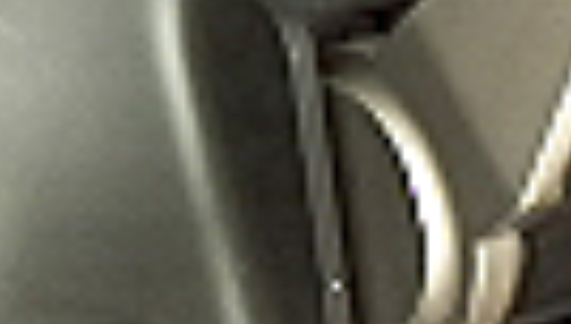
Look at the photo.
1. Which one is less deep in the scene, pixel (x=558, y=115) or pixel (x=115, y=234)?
Pixel (x=558, y=115)
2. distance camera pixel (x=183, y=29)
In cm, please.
Roughly 30 centimeters
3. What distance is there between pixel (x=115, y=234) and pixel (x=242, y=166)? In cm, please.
Roughly 6 centimeters
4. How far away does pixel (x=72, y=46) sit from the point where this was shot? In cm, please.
Roughly 29 centimeters
